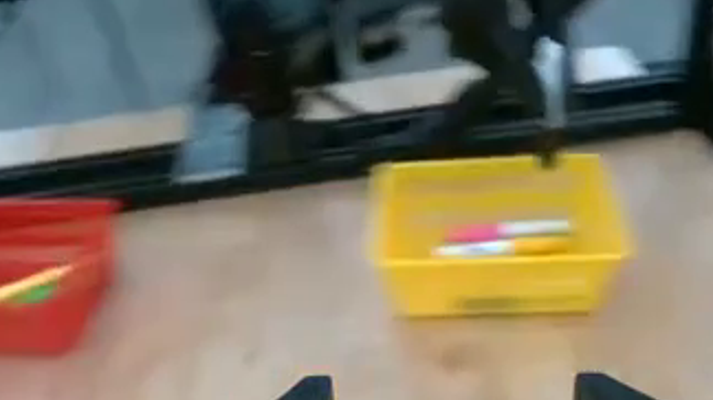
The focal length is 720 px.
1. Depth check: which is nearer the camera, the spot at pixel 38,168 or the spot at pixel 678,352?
spot at pixel 678,352
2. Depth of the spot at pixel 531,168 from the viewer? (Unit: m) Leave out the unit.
0.506
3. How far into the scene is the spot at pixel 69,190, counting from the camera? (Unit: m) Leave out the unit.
0.614
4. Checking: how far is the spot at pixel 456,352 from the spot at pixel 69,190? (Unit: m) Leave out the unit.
0.369
